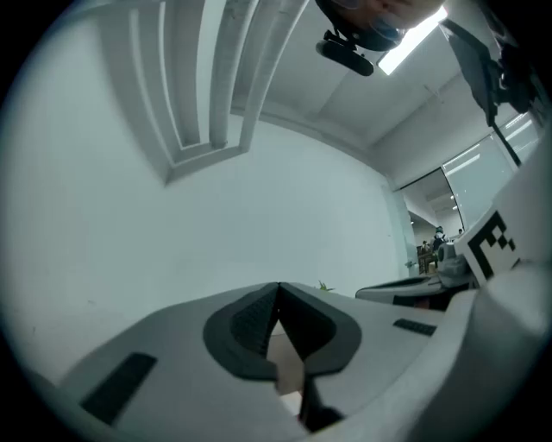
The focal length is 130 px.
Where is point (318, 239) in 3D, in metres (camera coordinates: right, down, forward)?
(0.319, 0.150, 0.964)

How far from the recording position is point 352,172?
4.813 feet

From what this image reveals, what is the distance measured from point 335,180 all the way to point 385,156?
88.29 inches

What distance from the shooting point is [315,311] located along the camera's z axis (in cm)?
6.6

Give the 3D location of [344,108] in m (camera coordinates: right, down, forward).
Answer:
(1.207, -2.004, 1.743)

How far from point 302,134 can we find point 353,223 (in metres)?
1.138

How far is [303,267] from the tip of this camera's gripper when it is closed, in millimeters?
808

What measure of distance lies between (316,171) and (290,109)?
1.380m

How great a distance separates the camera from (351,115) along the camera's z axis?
185.3 centimetres

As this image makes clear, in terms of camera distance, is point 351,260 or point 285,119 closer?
point 351,260

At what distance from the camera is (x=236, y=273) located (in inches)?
27.49

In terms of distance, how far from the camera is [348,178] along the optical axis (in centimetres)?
137.6

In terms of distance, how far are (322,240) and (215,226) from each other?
0.769 metres

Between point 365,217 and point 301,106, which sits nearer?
point 365,217

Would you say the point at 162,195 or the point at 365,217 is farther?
the point at 365,217

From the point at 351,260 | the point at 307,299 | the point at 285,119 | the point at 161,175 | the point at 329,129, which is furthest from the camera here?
the point at 329,129

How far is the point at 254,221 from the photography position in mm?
830

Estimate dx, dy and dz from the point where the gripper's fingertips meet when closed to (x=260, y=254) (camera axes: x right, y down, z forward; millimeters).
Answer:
(-108, 157, 671)

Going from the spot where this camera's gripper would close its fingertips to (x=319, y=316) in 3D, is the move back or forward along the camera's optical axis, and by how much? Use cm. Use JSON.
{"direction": "back", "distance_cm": 4.7}

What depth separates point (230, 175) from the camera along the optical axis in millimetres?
864

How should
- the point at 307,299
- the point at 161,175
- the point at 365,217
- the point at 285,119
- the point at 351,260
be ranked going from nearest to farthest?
the point at 307,299
the point at 161,175
the point at 351,260
the point at 365,217
the point at 285,119

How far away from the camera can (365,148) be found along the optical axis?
7.657 ft

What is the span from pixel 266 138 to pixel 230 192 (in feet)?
2.237

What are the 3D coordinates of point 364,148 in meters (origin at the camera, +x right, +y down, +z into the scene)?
(1.866, -1.525, 2.271)

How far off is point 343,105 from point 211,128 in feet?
7.681

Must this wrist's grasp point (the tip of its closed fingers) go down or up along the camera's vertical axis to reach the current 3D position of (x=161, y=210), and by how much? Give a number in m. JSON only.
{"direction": "up", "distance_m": 0.113}

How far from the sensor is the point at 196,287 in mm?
593
